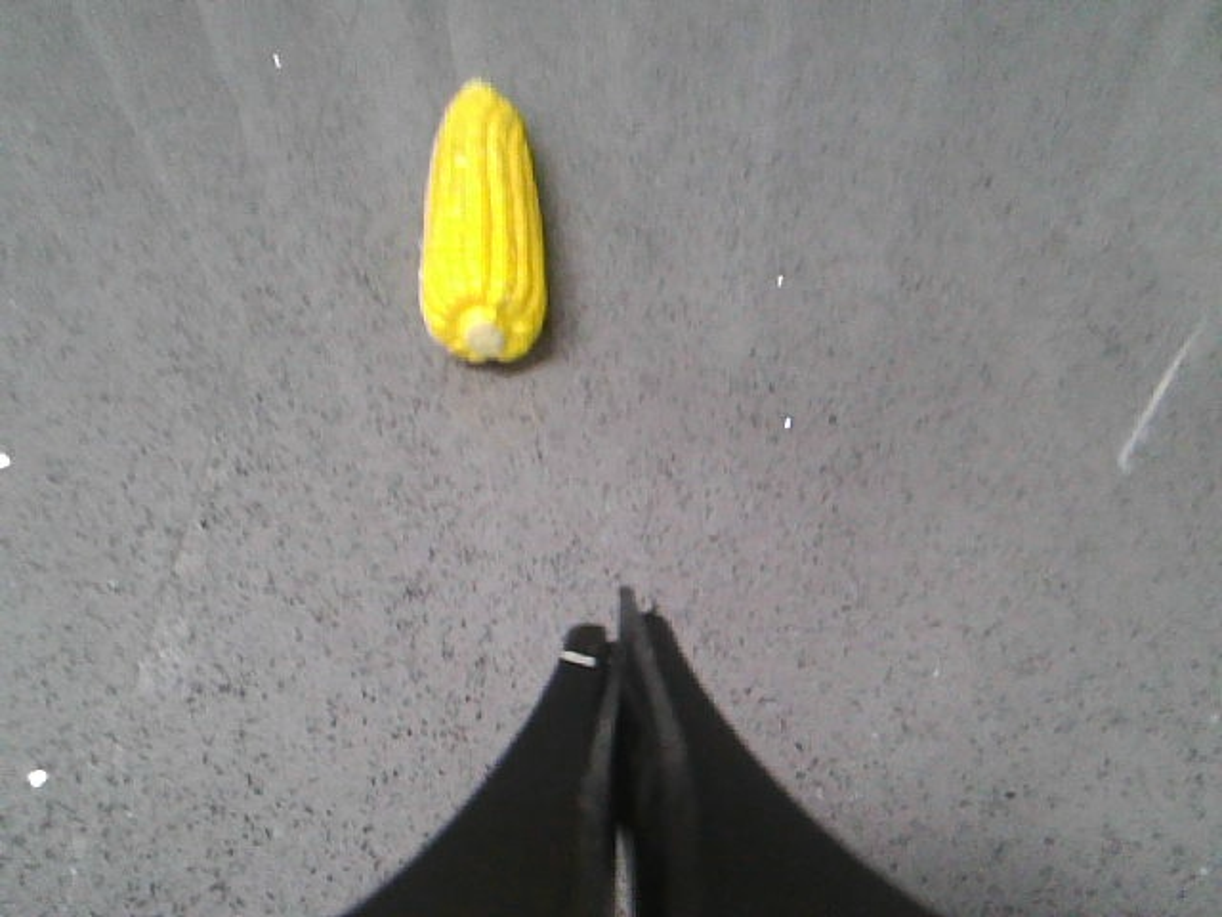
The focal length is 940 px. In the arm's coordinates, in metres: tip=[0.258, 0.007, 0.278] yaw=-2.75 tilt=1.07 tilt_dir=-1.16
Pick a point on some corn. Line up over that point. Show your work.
Corn: pixel (482, 249)
Going straight down, the gripper lands: below the image
Error right in the image ~ -0.057 m
Error up in the image ~ 0.240 m
Image right, in the arm's axes = (cos(yaw), sin(yaw)) = (cos(-2.75), sin(-2.75)) = (-0.924, -0.382)
Image up, in the arm's axes = (-sin(yaw), cos(yaw)) = (0.382, -0.924)
Move = error right * image right + error up * image up = -0.057 * (-0.924, -0.382) + 0.240 * (0.382, -0.924) = (0.144, -0.200) m
Target = tip + move = (0.258, 0.007) + (0.144, -0.200) = (0.402, -0.193) m
Length of the move = sqrt(0.144**2 + (-0.200)**2) = 0.246 m
Lined up before moving (within 0.02 m)? 0.246 >= 0.02, so no
